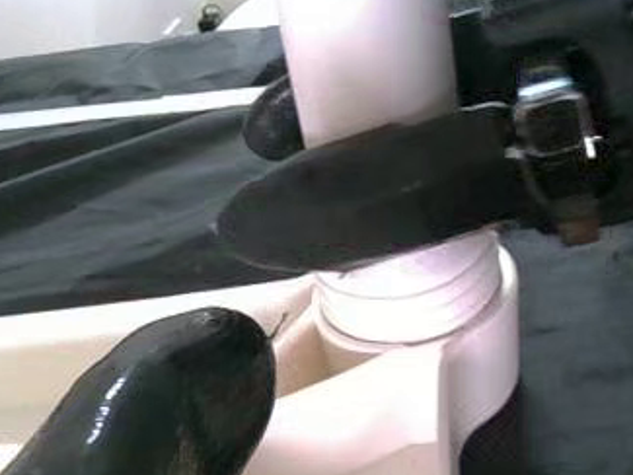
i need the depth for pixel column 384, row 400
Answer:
The camera is 22.0 cm from pixel column 384, row 400.
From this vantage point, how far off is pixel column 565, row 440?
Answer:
Its depth is about 25.6 cm.
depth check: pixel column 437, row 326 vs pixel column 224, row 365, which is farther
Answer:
Pixel column 437, row 326 is deeper.
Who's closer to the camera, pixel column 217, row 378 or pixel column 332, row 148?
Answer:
Pixel column 217, row 378, I think.
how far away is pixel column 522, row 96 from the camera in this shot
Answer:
Roughly 15.3 cm.
